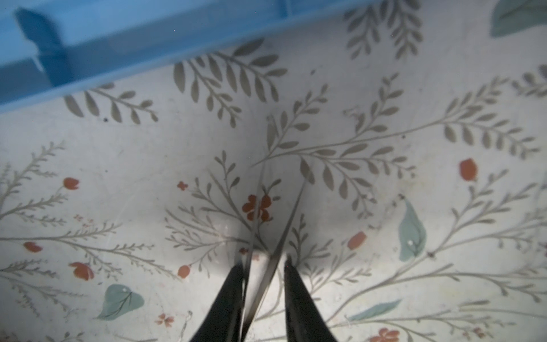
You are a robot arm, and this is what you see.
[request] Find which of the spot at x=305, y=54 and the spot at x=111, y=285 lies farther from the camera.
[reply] the spot at x=111, y=285
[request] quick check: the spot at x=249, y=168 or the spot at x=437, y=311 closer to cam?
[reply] the spot at x=249, y=168
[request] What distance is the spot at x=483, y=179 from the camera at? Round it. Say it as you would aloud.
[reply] three inches
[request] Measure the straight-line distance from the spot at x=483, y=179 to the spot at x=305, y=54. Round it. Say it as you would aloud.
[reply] three inches
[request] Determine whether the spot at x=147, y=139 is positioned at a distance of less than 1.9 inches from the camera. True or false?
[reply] false
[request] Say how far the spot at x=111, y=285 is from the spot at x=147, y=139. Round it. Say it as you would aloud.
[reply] three inches
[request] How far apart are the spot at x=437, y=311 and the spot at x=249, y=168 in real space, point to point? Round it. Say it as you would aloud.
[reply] five inches
